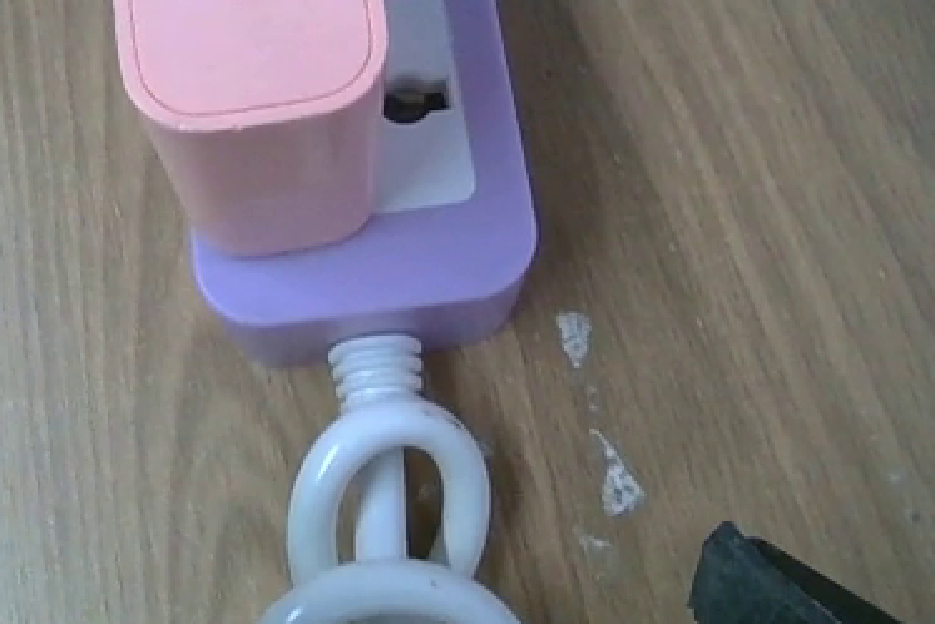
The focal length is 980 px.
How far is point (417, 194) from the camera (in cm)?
13.8
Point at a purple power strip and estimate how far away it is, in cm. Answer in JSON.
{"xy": [432, 271], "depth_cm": 13.5}
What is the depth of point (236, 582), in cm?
15.5
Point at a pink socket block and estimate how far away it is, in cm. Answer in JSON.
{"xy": [249, 3], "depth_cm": 10.0}
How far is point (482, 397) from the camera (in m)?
0.160
